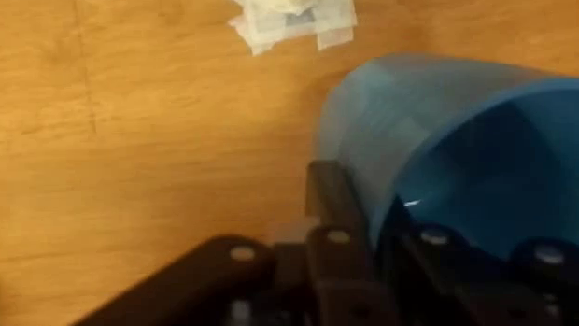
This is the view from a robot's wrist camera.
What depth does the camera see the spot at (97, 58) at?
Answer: 8.9 inches.
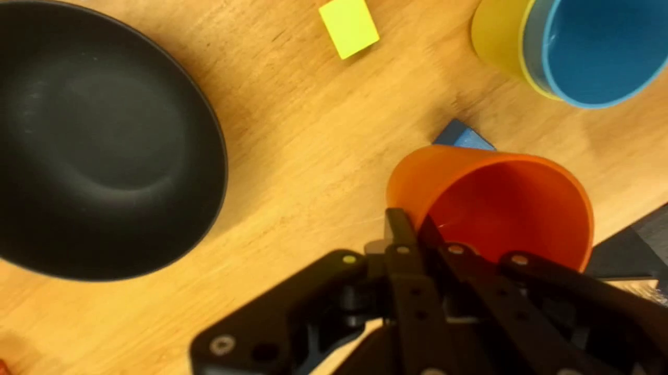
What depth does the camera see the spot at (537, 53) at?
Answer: 7.7 inches.
